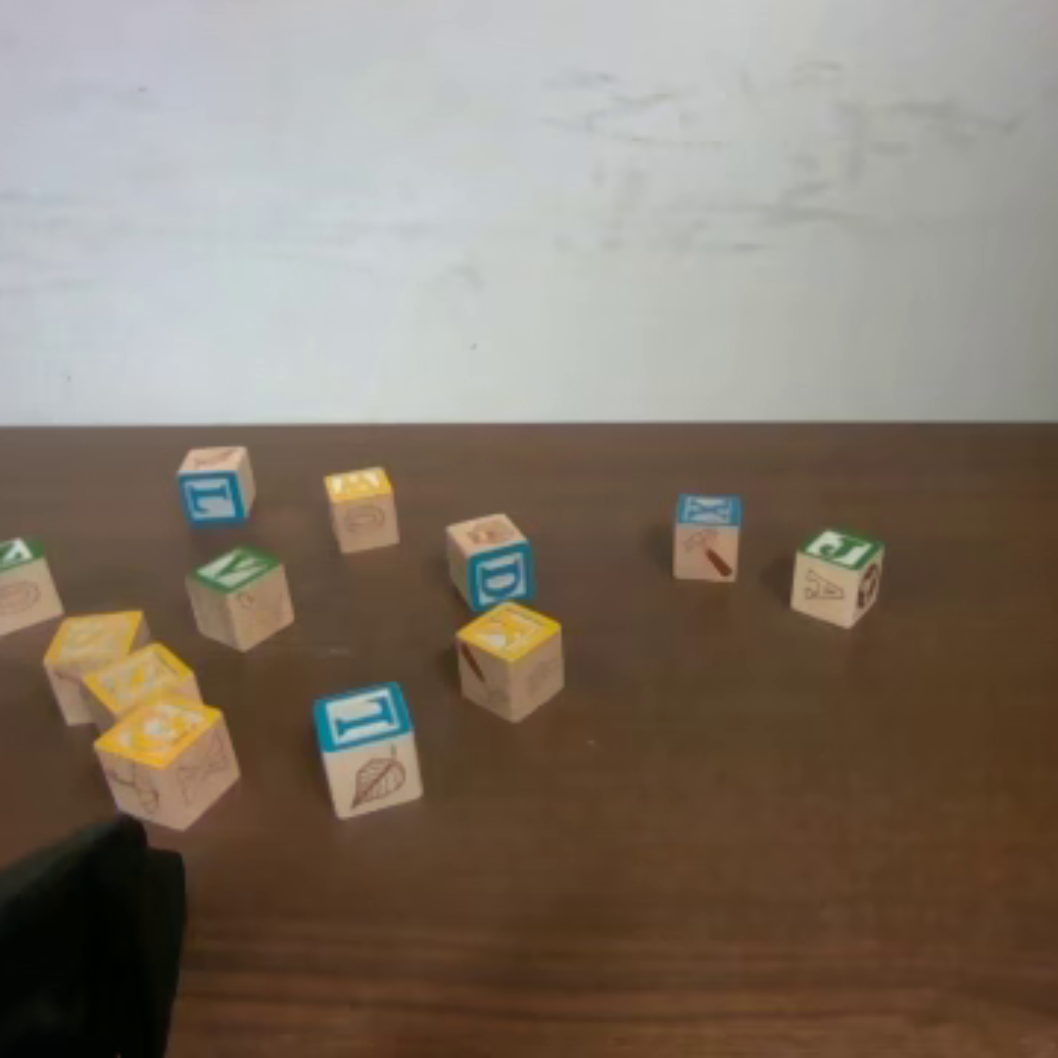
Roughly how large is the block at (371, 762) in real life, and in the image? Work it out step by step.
Physical span ≈ 4.2 cm
Edges: (354, 690), (382, 808)
Apparent span = √((382 − 354)² + (808 − 690)²) = 121 px
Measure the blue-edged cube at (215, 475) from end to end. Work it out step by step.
Physical span ≈ 4.1 cm
Edges: (213, 447), (219, 523)
Apparent span = √((219 − 213)² + (523 − 447)²) = 76 px
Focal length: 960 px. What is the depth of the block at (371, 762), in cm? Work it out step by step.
Depth = focal length × physical span / apparent span = 960 × 4.2 / 121 = 33.3 cm
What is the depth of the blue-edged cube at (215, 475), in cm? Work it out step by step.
Depth = focal length × physical span / apparent span = 960 × 4.1 / 76 = 51.8 cm
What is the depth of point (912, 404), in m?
0.63
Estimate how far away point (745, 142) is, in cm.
54.3
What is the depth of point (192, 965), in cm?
27.8
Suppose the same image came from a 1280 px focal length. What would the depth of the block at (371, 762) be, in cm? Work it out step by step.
Depth = focal length × physical span / apparent span = 1280 × 4.2 / 121 = 44.4 cm
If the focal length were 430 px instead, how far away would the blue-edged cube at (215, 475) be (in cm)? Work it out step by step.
Depth = focal length × physical span / apparent span = 430 × 4.1 / 76 = 23.2 cm
